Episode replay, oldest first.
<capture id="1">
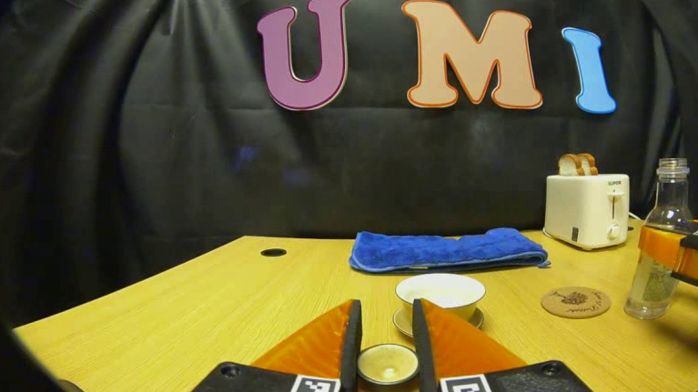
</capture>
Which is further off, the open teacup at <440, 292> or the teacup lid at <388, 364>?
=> The open teacup.
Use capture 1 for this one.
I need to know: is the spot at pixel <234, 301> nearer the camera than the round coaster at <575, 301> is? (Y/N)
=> N.
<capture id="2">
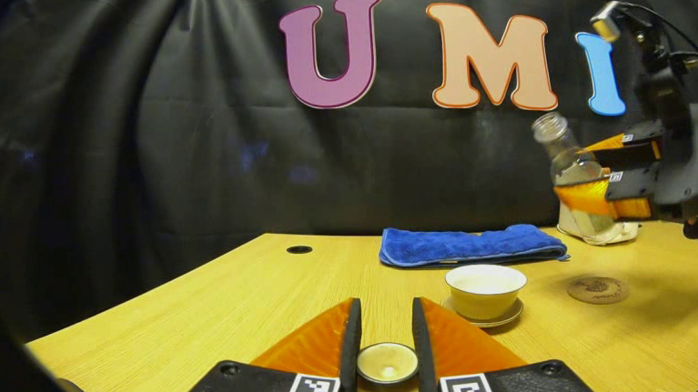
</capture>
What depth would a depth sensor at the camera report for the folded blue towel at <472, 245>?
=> 44.6 centimetres.
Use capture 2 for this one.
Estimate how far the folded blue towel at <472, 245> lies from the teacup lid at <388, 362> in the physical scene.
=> 39.7 centimetres.
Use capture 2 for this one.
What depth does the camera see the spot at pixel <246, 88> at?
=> 65.3 centimetres.
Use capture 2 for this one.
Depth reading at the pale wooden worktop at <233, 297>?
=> 34.1 centimetres.
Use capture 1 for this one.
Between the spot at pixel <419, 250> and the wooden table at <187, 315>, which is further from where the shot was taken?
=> The spot at pixel <419, 250>.
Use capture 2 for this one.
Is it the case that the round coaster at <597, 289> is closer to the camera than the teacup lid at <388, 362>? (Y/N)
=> N.
